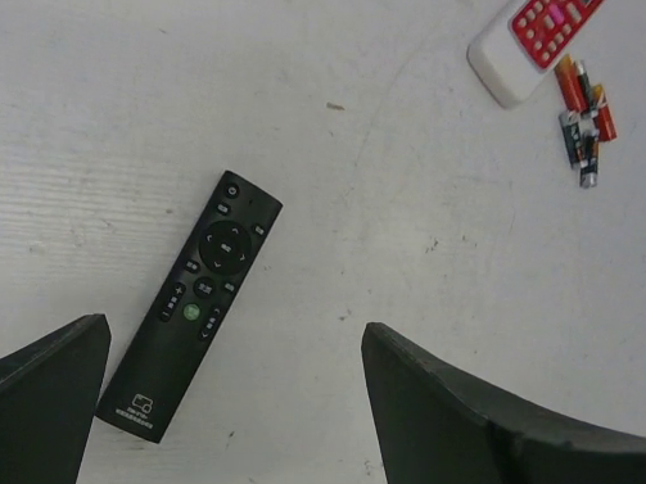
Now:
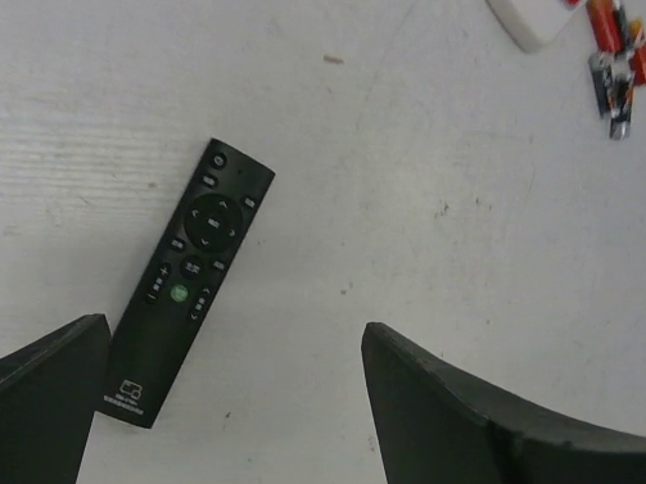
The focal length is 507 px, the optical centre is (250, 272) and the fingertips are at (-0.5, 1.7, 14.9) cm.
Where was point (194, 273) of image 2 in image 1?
[206, 293]
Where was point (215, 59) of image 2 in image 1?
[230, 101]
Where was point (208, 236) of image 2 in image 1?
[221, 260]
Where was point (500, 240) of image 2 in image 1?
[485, 275]
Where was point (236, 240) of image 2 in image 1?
[246, 264]
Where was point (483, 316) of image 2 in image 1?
[471, 346]
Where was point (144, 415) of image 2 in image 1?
[153, 429]
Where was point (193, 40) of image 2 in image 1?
[212, 83]
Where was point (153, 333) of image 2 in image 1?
[166, 349]
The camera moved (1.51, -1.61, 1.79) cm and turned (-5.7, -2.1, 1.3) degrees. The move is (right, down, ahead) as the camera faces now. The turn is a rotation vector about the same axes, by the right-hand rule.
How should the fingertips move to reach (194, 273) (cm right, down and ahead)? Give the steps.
Same point in image 1: (206, 293)
Lens distortion: small
Corrected for the turn = (206, 293) rotated by (5.7, 2.1, -1.3) degrees = (225, 243)
Parallax in x = 225 − 194 = 31 px
Pixels from centre = 225 − 250 = -25 px
Depth = (focal length × move right − pixels from centre × move ahead) / parallax = (507 × 1.51 − (-25) × 1.79) / 31 = (765.57 − (-44.75)) / 31 = 810.32 / 31 = 26.1 cm
Right of the camera = (x − centre x) × depth / focal length = (194 − 250) × 26.1 / 507 = -2.9 cm
Down from the camera = (y − centre y) × depth / focal length = (273 − 272) × 26.1 / 507 = 0.1 cm
Offset = (right, down, depth) − fingertips = (-2.9, 0.1, 26.1) − (-0.5, 1.7, 14.9) = (-2.4, -1.6, 11.2) cm
Between the fingers? no
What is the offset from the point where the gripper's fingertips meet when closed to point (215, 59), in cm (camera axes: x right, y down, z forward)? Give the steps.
Same point in image 1: (230, 101)
Lens distortion: small
Corrected for the turn = (230, 101) rotated by (5.7, 2.1, -1.3) degrees = (244, 43)
Parallax in x = 244 − 215 = 29 px
Pixels from centre = 244 − 250 = -6 px
Depth = (focal length × move right − pixels from centre × move ahead) / parallax = (507 × 1.51 − (-6) × 1.79) / 29 = (765.57 − (-10.74)) / 29 = 776.31 / 29 = 26.8 cm
Right of the camera = (x − centre x) × depth / focal length = (215 − 250) × 26.8 / 507 = -1.9 cm
Down from the camera = (y − centre y) × depth / focal length = (59 − 272) × 26.8 / 507 = -11.3 cm
Offset = (right, down, depth) − fingertips = (-1.9, -11.3, 26.8) − (-0.5, 1.7, 14.9) = (-1.4, -13.0, 11.9) cm
Between the fingers? no
